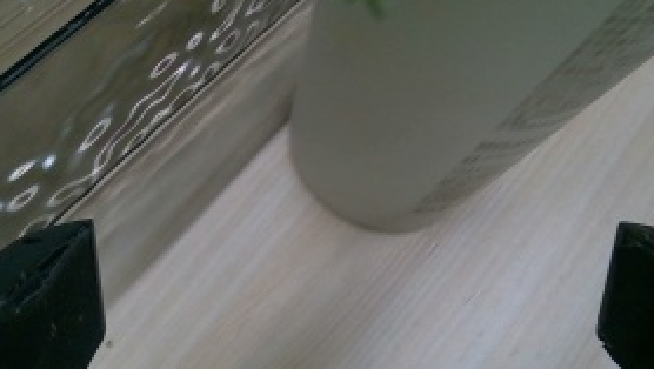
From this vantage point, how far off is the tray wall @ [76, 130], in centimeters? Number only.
14.8
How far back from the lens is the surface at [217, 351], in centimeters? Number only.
16.9
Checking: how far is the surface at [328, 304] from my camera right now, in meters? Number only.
0.182
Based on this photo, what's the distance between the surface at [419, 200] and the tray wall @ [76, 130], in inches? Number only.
4.3
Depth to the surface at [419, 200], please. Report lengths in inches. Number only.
6.6
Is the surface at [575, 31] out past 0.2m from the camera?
No
